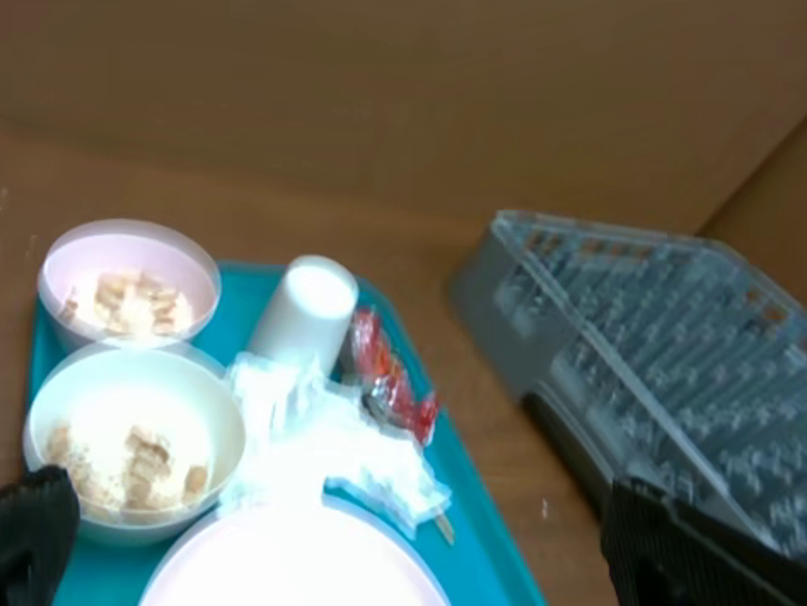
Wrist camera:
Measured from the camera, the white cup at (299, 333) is 16 in away.
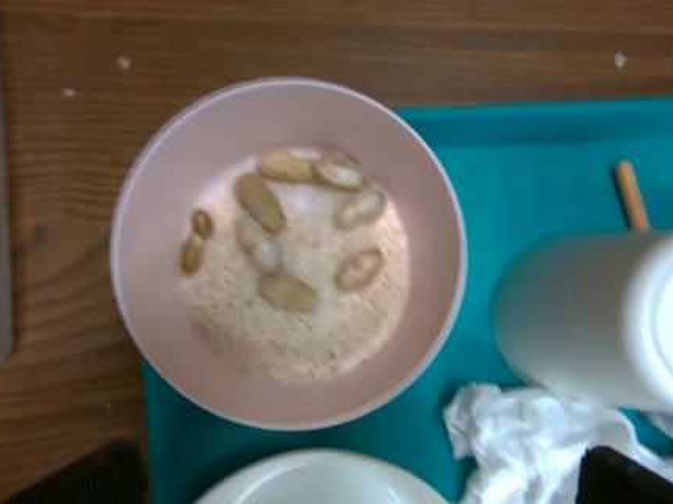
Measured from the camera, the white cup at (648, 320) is 6 in away.
